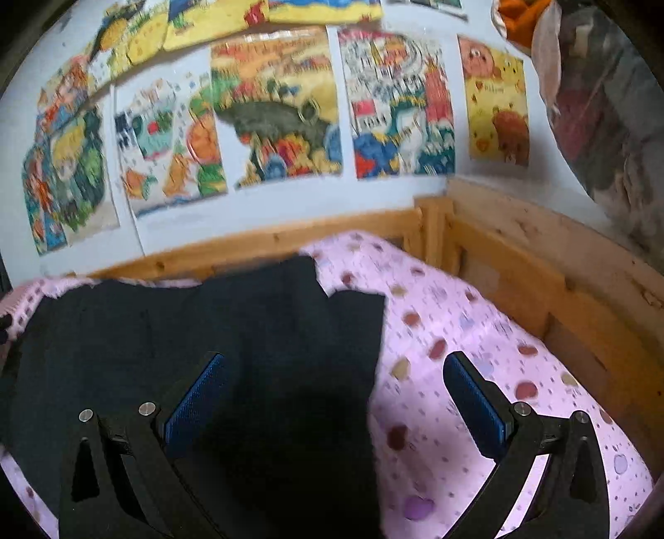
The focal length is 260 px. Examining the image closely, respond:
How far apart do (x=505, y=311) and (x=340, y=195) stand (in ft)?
1.31

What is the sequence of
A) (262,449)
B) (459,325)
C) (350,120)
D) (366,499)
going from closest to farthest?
(366,499) < (262,449) < (459,325) < (350,120)

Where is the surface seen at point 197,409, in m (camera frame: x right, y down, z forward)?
(-0.050, 0.047, 0.076)

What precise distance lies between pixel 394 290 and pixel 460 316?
71 mm

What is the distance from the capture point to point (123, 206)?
0.45 m

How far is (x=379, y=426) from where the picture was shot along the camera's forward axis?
0.488 ft

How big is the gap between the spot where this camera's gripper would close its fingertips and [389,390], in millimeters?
69

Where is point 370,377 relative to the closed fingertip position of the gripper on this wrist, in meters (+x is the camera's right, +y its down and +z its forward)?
(0.025, 0.033, 0.047)

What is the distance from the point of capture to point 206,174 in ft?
1.53

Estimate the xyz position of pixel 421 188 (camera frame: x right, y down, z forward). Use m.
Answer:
(0.200, -0.215, 0.551)

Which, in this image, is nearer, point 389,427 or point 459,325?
point 389,427

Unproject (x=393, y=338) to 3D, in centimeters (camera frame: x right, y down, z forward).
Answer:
(4.8, 4.7, 20.4)

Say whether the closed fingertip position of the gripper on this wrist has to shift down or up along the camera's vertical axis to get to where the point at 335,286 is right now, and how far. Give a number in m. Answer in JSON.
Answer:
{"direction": "up", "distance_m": 0.030}

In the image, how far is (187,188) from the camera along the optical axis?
47.1 centimetres

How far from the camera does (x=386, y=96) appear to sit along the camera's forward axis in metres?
0.44

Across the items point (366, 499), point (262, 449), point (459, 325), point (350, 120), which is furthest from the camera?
point (350, 120)

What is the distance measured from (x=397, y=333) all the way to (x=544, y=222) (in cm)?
28.3

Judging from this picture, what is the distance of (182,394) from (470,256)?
0.51 m

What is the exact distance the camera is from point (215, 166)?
463 mm

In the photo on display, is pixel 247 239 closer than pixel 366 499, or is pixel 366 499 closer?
pixel 366 499

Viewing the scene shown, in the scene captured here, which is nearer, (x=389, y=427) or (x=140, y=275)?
(x=389, y=427)

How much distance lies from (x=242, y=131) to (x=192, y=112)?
0.418 ft

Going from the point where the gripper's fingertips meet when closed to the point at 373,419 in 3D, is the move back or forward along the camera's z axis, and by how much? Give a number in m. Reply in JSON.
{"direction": "forward", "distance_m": 0.024}

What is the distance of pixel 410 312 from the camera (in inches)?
8.83

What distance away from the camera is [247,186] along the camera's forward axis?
0.50m

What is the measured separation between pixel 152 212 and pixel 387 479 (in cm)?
64.2

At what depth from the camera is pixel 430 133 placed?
490mm
